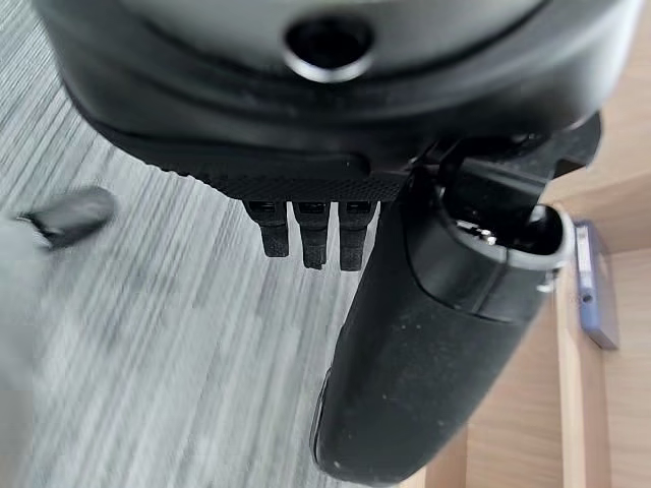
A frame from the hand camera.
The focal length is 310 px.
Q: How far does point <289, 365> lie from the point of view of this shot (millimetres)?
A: approximately 726 mm
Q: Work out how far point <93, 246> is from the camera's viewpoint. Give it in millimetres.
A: approximately 528 mm
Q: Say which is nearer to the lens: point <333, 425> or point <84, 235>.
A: point <333, 425>
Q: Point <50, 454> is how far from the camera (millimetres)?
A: approximately 444 mm
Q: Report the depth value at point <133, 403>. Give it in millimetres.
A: approximately 523 mm
